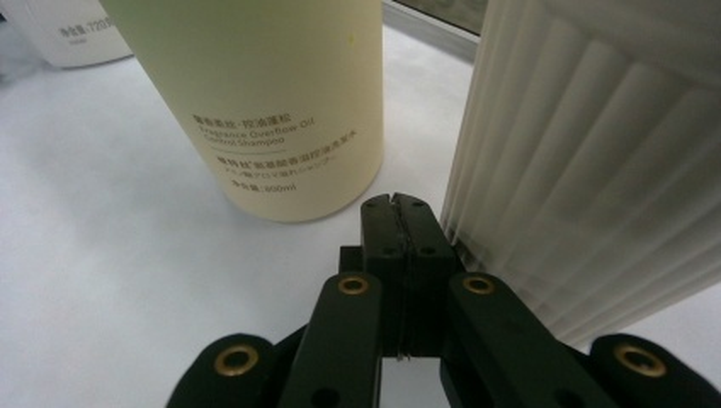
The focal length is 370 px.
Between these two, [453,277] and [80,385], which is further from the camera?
[80,385]

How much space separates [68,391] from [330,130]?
0.128 m

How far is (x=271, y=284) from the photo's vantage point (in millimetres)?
143

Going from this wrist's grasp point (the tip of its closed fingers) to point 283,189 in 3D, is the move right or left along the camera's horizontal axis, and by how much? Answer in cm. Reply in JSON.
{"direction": "left", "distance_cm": 3.7}

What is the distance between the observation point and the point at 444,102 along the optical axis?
191 millimetres

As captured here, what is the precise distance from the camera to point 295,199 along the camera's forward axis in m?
0.141

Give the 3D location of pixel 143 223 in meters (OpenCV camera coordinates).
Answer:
(-0.096, 0.009, 0.164)

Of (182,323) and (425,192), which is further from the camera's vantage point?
(425,192)

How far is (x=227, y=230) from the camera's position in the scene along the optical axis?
0.159 meters

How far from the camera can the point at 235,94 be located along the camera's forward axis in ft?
0.324

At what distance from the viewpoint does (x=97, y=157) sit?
18.9 centimetres

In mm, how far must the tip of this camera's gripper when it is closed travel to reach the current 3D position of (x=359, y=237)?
41

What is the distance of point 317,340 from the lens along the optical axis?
2.28 inches

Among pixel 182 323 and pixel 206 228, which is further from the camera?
pixel 206 228

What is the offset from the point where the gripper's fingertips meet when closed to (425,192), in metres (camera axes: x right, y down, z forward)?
(0.020, -0.011, 0.049)

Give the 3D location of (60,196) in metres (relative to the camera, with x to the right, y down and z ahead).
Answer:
(-0.143, -0.003, 0.176)

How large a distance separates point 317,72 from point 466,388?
0.083 metres

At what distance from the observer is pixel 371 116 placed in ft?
0.440

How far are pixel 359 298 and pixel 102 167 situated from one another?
178 mm

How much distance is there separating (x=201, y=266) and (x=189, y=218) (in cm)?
2.6

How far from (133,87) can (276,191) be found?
14.7 cm

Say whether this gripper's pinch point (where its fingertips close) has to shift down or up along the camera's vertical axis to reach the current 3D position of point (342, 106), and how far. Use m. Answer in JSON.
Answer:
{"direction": "up", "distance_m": 0.037}

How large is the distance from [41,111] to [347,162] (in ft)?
0.649

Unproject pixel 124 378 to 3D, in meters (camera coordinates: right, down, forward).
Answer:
(-0.082, 0.061, 0.128)

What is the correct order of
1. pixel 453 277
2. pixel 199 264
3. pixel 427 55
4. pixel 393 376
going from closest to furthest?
pixel 453 277 → pixel 393 376 → pixel 199 264 → pixel 427 55

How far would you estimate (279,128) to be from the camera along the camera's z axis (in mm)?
110

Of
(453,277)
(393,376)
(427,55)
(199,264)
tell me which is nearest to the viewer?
(453,277)
